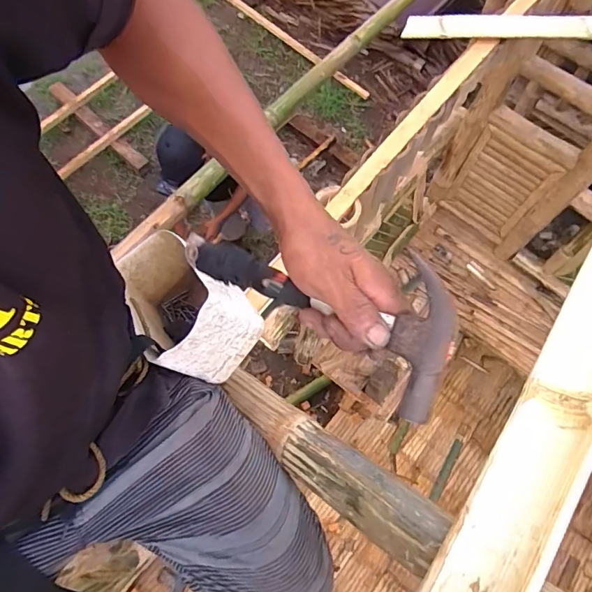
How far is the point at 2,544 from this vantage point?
41.7 cm

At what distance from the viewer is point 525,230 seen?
2.12 metres

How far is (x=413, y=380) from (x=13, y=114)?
268 mm

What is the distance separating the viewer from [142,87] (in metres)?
0.36

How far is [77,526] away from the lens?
44.4 cm

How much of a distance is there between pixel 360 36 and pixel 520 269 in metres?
1.58

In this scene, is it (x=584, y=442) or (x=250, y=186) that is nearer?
(x=250, y=186)

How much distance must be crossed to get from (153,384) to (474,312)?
2.10 meters

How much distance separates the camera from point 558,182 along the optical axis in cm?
185.9

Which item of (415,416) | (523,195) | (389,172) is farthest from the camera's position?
(523,195)

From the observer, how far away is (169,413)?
1.666 ft

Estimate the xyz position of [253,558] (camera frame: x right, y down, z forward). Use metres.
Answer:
(-0.044, 0.276, 0.478)

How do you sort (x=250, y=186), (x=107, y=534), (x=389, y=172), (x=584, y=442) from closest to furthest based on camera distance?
1. (x=250, y=186)
2. (x=584, y=442)
3. (x=107, y=534)
4. (x=389, y=172)

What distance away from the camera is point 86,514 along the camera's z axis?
0.45 metres

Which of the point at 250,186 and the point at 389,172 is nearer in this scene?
the point at 250,186

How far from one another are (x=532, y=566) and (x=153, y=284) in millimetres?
547

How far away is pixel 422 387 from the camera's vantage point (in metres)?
0.30

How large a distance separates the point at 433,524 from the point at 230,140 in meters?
0.38

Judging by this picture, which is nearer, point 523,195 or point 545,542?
point 545,542

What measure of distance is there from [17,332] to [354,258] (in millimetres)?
204

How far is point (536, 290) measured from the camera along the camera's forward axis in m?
2.33

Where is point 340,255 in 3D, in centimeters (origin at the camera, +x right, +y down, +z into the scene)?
(3.0, -2.7, 30.8)

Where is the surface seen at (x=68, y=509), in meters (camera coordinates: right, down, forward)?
(-0.222, 0.209, 0.443)
